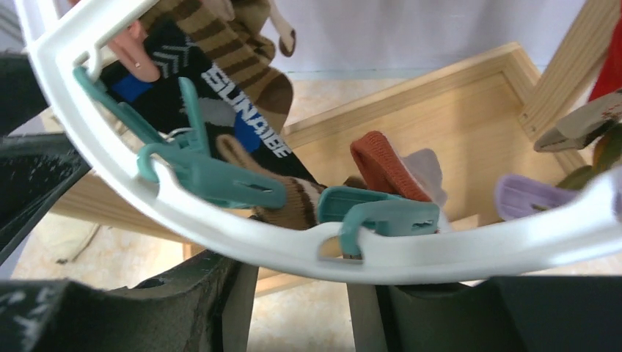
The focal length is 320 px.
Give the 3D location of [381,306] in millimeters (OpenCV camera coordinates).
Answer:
(16, 29, 71)

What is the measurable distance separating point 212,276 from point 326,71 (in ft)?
1.853

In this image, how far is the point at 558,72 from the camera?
1.122 feet

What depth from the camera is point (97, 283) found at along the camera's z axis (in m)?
0.577

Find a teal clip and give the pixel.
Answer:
(381, 213)

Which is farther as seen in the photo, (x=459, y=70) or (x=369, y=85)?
(x=369, y=85)

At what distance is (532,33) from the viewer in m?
0.439

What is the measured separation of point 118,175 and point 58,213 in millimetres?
282

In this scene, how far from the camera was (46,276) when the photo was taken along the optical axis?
61.5cm

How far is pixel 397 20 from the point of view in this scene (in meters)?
0.471

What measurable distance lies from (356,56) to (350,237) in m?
0.534

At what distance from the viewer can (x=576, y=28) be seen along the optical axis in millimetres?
296

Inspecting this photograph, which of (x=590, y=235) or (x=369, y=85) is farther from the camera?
(x=369, y=85)

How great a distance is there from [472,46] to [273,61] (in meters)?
0.349

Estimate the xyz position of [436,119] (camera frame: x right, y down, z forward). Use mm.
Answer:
(194, -91, 493)

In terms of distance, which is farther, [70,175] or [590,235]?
[70,175]

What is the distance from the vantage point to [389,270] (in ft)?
0.243

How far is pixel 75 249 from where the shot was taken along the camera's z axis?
0.603 meters
